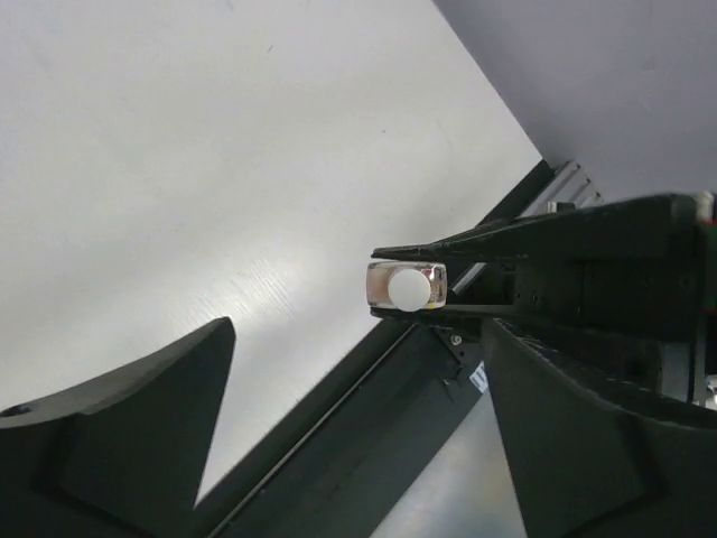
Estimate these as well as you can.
farther from camera: the spot at (127, 139) or the bottle at (407, 285)?
(A) the spot at (127, 139)
(B) the bottle at (407, 285)
A

Less than 20 cm from the camera: is that where the spot at (33, 298) is?
(A) No
(B) Yes
A

What's the range from the camera to the spot at (605, 176)?
(A) 45 cm
(B) 70 cm
B

What's the depth to the spot at (329, 327)?
(A) 74 cm
(B) 51 cm
(C) 36 cm
B

How far apart, point to point, are the spot at (359, 76) and the bottle at (407, 285)?
(A) 91 cm
(B) 48 cm
B

For the spot at (305, 396) and the spot at (359, 76), which is farther from the camera?
(A) the spot at (305, 396)
(B) the spot at (359, 76)
B

